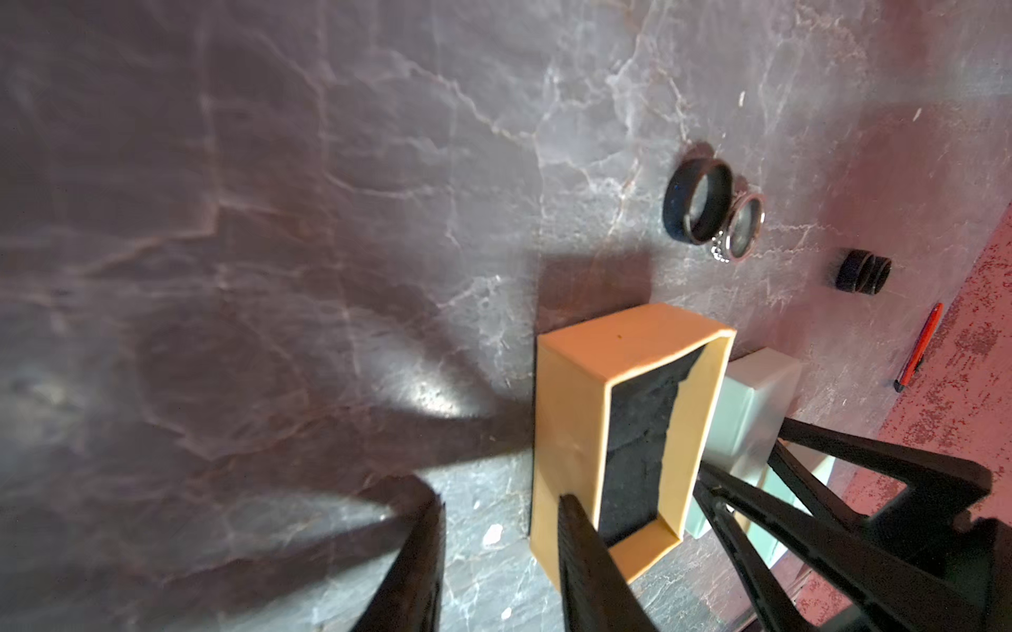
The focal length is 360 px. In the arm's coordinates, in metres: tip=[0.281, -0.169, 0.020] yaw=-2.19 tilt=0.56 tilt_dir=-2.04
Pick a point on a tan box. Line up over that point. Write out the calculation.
Tan box: at (595, 354)
Spot straight below the gripper: (484, 488)
Error right in the picture ≈ 0.022 m
Error up in the picture ≈ 0.041 m
Picture right, in the arm's axes = (cos(yaw), sin(yaw)) = (cos(-2.19), sin(-2.19)) = (-0.580, -0.814)
Picture up, in the arm's axes = (-sin(yaw), cos(yaw)) = (0.814, -0.580)
Move = error right · picture right + error up · picture up = 0.022 · (-0.580, -0.814) + 0.041 · (0.814, -0.580) = (0.021, -0.042) m
Target = tip + move = (0.281, -0.169) + (0.021, -0.042) = (0.302, -0.211) m
Distance to move = √(0.021² + (-0.042)²) = 0.047 m
Lined up before moving (within 0.02 m)? 0.047 ≥ 0.02, so no
